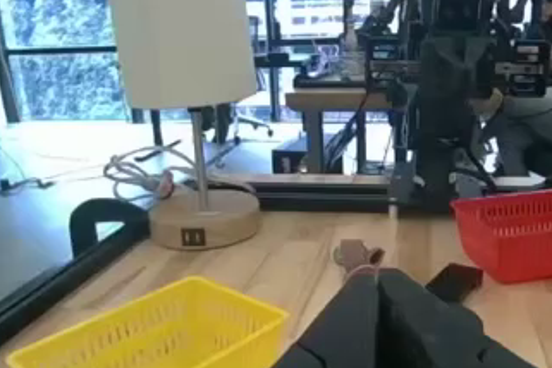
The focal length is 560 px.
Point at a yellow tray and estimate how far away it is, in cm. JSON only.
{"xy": [171, 353], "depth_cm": 44.1}
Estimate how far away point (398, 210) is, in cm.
75.6
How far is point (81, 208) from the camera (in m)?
0.703
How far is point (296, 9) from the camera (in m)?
4.729
